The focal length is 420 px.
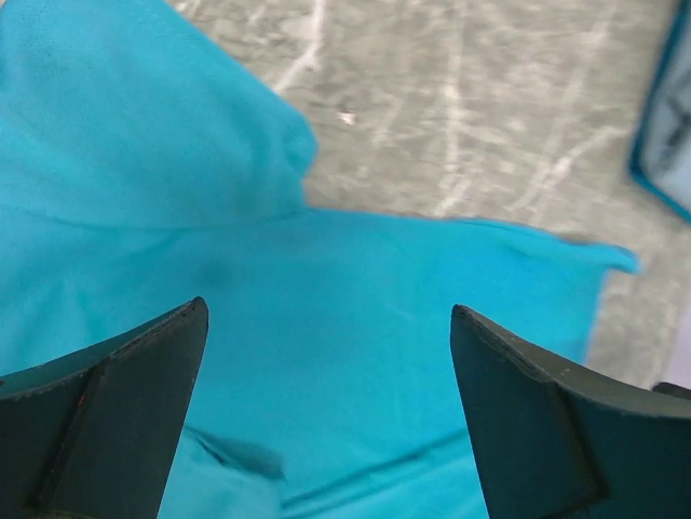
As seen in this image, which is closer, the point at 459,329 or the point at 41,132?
the point at 459,329

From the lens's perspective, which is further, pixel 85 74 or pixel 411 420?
pixel 411 420

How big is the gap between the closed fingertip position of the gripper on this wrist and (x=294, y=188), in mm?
125

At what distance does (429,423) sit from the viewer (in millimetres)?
366

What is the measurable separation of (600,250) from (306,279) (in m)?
0.35

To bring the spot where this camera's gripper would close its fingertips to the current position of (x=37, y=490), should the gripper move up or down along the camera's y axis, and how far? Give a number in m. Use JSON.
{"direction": "down", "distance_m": 0.020}

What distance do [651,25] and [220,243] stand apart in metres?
0.46

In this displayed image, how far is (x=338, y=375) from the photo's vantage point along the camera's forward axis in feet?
0.99

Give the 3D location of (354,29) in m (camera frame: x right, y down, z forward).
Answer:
(0.006, -0.141, 0.254)

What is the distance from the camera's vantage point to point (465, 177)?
1.071 ft

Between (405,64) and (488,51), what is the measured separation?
0.259ft

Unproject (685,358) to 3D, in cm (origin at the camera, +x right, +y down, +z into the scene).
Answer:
(49.7, 14.0, 60.8)

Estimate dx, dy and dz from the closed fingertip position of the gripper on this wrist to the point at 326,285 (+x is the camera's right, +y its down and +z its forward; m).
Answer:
(-0.006, -0.002, 0.133)

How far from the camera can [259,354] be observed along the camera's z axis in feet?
0.88

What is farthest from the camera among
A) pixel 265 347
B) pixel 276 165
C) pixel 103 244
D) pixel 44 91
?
pixel 265 347

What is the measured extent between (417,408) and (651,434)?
12.57 inches

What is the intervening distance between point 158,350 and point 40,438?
1.67 inches

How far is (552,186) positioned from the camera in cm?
38.3

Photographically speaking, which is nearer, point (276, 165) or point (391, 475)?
point (276, 165)

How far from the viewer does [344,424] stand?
12.41 inches

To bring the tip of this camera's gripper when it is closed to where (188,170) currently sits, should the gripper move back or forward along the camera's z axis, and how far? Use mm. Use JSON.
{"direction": "forward", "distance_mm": 73}

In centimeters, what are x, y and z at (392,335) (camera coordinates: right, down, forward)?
(3.7, 5.6, 32.1)

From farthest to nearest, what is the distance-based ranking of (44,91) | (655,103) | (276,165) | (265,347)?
(655,103) → (265,347) → (276,165) → (44,91)

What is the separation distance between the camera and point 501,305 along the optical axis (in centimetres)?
38.2

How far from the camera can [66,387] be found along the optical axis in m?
0.07

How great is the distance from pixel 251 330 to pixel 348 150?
0.13m

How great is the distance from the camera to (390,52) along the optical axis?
27.0cm
